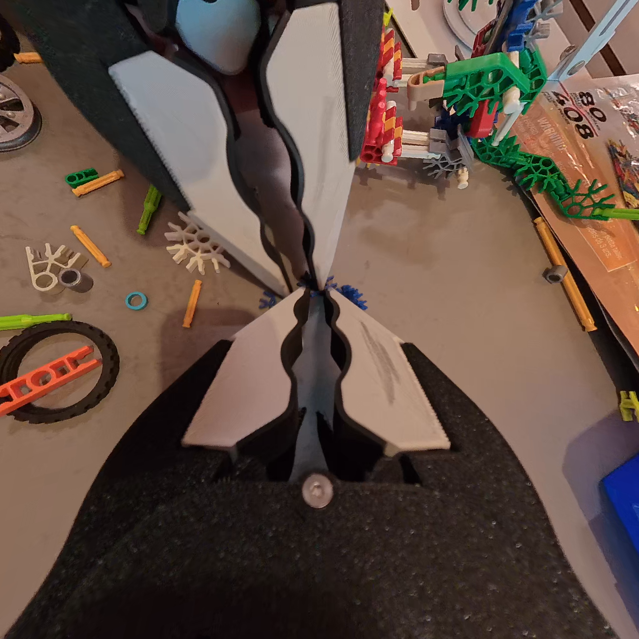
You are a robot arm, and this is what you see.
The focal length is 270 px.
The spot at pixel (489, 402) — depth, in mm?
Its depth is about 162 mm.
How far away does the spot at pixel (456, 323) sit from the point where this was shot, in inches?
I'd say 6.7 in.
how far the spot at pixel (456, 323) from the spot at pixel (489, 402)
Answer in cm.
About 5.1 cm.
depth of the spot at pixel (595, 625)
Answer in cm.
Approximately 4.0 cm.
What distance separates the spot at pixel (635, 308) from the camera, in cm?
About 17.5 cm.
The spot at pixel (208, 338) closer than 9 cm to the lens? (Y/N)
N
